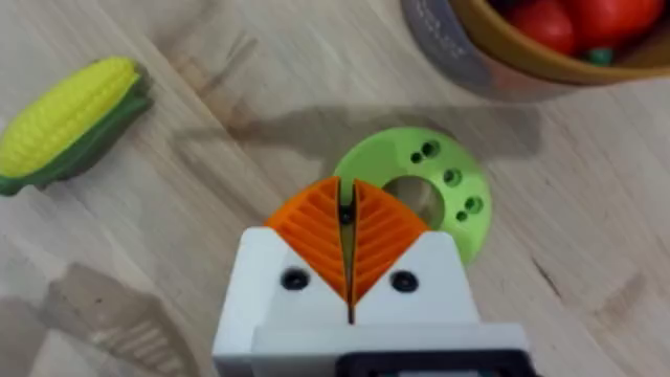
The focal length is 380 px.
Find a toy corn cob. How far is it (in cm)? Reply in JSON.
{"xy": [68, 120], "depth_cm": 18.4}
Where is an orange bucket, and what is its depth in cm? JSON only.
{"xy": [522, 46], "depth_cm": 12.2}
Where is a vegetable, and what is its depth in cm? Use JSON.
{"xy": [440, 177], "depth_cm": 19.7}
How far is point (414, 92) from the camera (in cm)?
21.5
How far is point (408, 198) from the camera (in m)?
0.22
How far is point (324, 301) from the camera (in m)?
0.13
